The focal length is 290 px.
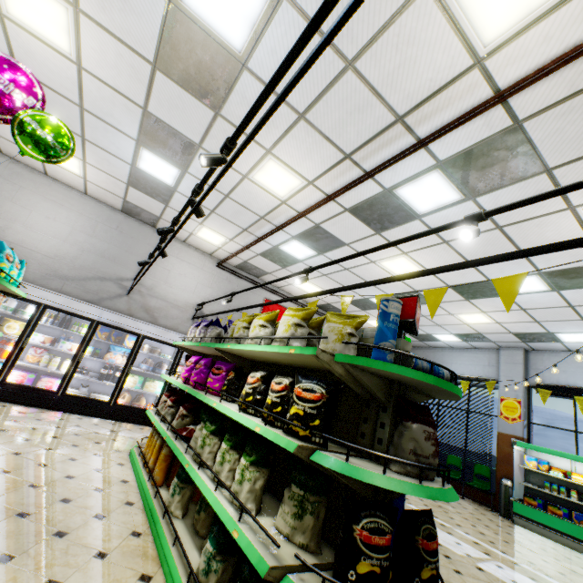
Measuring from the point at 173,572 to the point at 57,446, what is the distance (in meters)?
3.29

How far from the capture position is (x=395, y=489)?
1.50 metres

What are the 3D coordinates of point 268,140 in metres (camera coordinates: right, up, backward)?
(-0.35, 2.28, -4.41)

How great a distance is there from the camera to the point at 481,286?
22.1 feet

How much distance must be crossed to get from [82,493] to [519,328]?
10.3 metres

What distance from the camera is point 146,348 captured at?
7.28 metres

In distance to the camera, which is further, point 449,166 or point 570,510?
point 570,510

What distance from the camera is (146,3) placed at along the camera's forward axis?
3.11 m

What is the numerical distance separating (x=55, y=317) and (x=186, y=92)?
5.70m

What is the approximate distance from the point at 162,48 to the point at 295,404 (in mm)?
4310

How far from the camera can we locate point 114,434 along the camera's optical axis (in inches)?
222

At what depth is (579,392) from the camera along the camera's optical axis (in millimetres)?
8305

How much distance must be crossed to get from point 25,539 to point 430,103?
560 cm

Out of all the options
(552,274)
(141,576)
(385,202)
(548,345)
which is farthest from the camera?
(548,345)

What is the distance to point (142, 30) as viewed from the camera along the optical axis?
3387 mm

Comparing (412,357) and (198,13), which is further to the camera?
(198,13)

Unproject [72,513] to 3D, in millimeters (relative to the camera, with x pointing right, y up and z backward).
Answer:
(-2128, -2155, -2832)

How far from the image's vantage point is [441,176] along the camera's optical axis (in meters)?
4.18

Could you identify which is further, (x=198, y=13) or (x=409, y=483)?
(x=198, y=13)

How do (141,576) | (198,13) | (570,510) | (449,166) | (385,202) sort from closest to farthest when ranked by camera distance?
1. (141,576)
2. (198,13)
3. (449,166)
4. (385,202)
5. (570,510)

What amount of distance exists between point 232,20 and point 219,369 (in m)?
3.88

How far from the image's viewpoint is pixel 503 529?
683 centimetres

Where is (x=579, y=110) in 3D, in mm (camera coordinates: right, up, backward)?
(2944, 1846, -2977)
